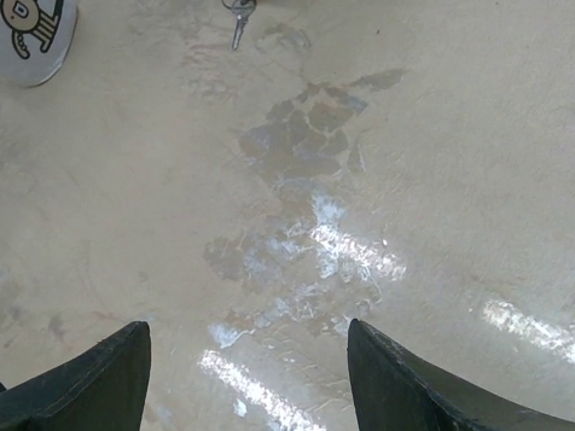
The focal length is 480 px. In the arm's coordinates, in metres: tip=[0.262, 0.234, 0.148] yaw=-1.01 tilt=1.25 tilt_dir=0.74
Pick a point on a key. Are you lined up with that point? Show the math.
Key: pixel (243, 7)
Going straight down, the gripper lands at: (366, 374)
Offset right in the image ≈ -0.069 m
Offset up in the image ≈ 0.283 m
Image right, in the arm's axes = (cos(yaw), sin(yaw)) = (cos(-1.01), sin(-1.01)) = (0.532, -0.847)
Image up, in the arm's axes = (-sin(yaw), cos(yaw)) = (0.847, 0.532)
Move = offset right × image right + offset up × image up = -0.069 × (0.532, -0.847) + 0.283 × (0.847, 0.532) = (0.203, 0.209) m
New position = tip + move = (0.262, 0.234) + (0.203, 0.209) = (0.465, 0.443) m
Length of the move = √(0.203² + 0.209²) = 0.291 m
Lined up (within 0.02 m)? 0.291 ≥ 0.02, so no
